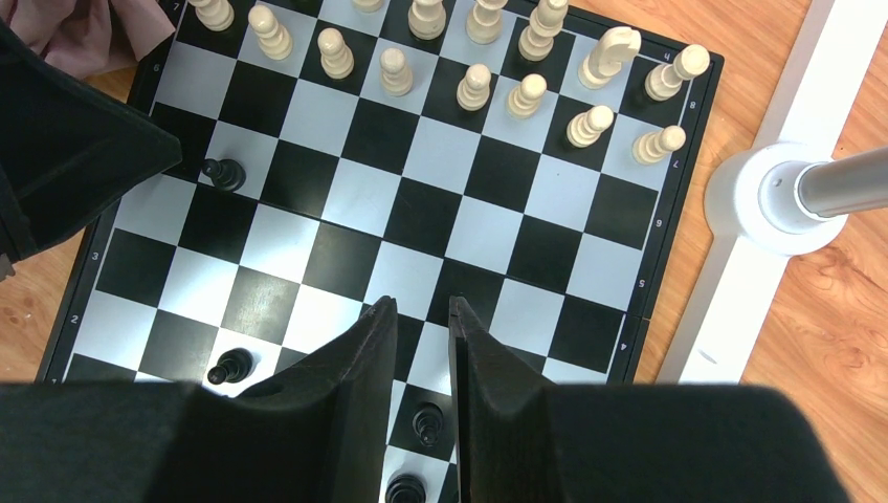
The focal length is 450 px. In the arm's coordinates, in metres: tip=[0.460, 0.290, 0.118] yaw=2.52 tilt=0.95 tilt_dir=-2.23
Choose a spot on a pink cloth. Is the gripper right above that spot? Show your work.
Pink cloth: pixel (90, 36)
Going straight down, the gripper lands at: (419, 300)
Error right in the image ≈ -0.147 m
Error up in the image ≈ 0.117 m
Image right, in the arm's axes = (cos(yaw), sin(yaw)) = (cos(2.52), sin(2.52)) = (-0.813, 0.582)
Image up, in the arm's axes = (-sin(yaw), cos(yaw)) = (-0.582, -0.813)
Move = error right × image right + error up × image up = -0.147 × (-0.813, 0.582) + 0.117 × (-0.582, -0.813) = (0.051, -0.181) m
Target = tip + move = (0.460, 0.290) + (0.051, -0.181) = (0.511, 0.109) m
Length of the move = √(0.051² + (-0.181)²) = 0.188 m
Lined up (within 0.02 m)? 0.188 ≥ 0.02, so no
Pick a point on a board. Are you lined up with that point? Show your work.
Board: pixel (415, 199)
Going straight down, the gripper lands at: (419, 300)
Error right in the image ≈ -0.003 m
Error up in the image ≈ 0.050 m
Image right, in the arm's axes = (cos(yaw), sin(yaw)) = (cos(2.52), sin(2.52)) = (-0.813, 0.582)
Image up, in the arm's axes = (-sin(yaw), cos(yaw)) = (-0.582, -0.813)
Move = error right × image right + error up × image up = -0.003 × (-0.813, 0.582) + 0.050 × (-0.582, -0.813) = (-0.027, -0.042) m
Target = tip + move = (0.460, 0.290) + (-0.027, -0.042) = (0.433, 0.248) m
Length of the move = √((-0.027)² + (-0.042)²) = 0.050 m
Lined up (within 0.02 m)? 0.050 ≥ 0.02, so no
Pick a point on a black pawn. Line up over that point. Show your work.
Black pawn: pixel (223, 172)
Going straight down, the gripper lands at: (419, 300)
Error right in the image ≈ -0.091 m
Error up in the image ≈ 0.060 m
Image right, in the arm's axes = (cos(yaw), sin(yaw)) = (cos(2.52), sin(2.52)) = (-0.813, 0.582)
Image up, in the arm's axes = (-sin(yaw), cos(yaw)) = (-0.582, -0.813)
Move = error right × image right + error up × image up = -0.091 × (-0.813, 0.582) + 0.060 × (-0.582, -0.813) = (0.039, -0.102) m
Target = tip + move = (0.460, 0.290) + (0.039, -0.102) = (0.499, 0.188) m
Length of the move = √(0.039² + (-0.102)²) = 0.109 m
Already lined up (within 0.02 m)? 0.109 ≥ 0.02, so no
